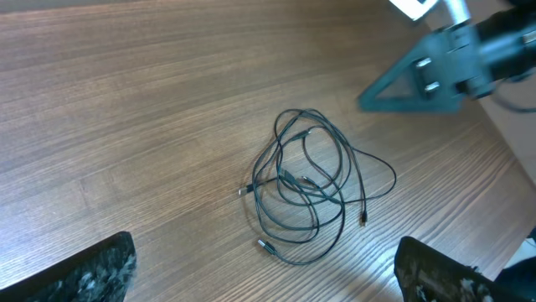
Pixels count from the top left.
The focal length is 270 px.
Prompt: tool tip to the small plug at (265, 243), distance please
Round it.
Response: 34 centimetres

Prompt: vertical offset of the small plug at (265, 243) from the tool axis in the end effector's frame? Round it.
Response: 24 centimetres down

